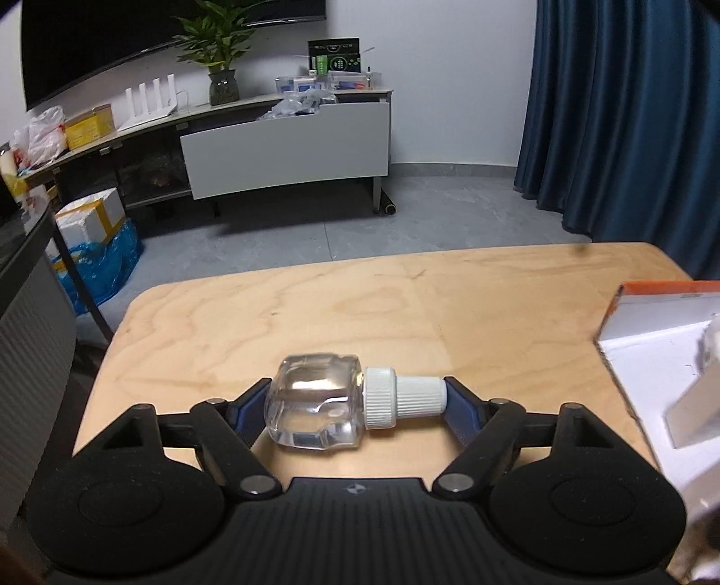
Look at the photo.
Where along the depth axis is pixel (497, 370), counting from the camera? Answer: 0.176 m.
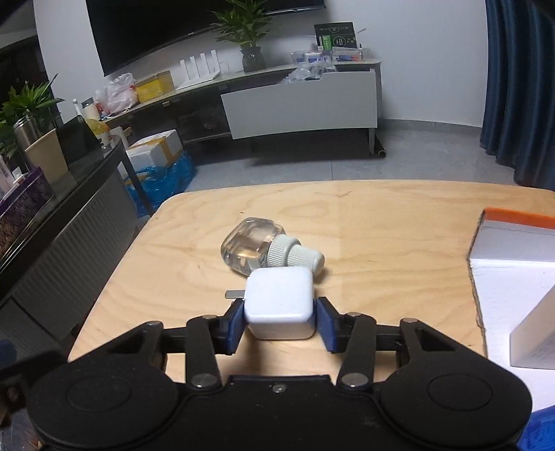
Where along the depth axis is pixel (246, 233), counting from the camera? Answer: 0.191 m.
